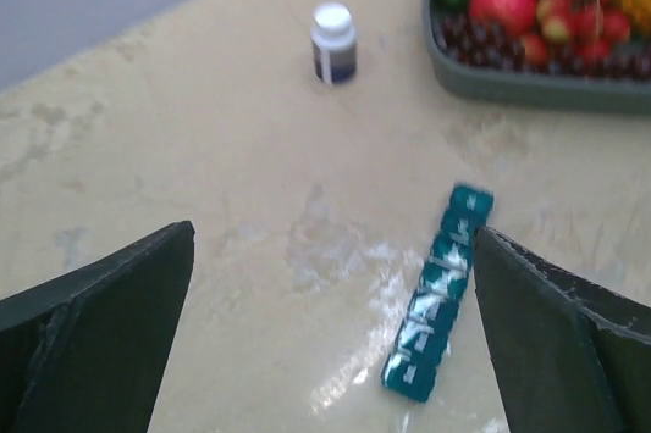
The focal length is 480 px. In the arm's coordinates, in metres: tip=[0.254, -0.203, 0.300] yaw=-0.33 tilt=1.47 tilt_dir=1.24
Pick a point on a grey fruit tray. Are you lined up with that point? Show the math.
Grey fruit tray: pixel (551, 92)
Spot straight below the gripper: (356, 398)
Gap right in the image ≈ 0.212 m
Gap up in the image ≈ 0.286 m
Image right, in the arm's axes = (cos(yaw), sin(yaw)) = (cos(-0.33), sin(-0.33)) = (0.946, -0.324)
Image up, in the arm's axes = (-sin(yaw), cos(yaw)) = (0.324, 0.946)
Move = gap right × image right + gap up × image up = 0.212 × (0.946, -0.324) + 0.286 × (0.324, 0.946) = (0.293, 0.202) m
Goal = tip + move = (0.254, -0.203) + (0.293, 0.202) = (0.547, -0.001) m
Distance to move = √(0.293² + 0.202²) = 0.356 m
Lined up (within 0.02 m)? 0.356 ≥ 0.02, so no
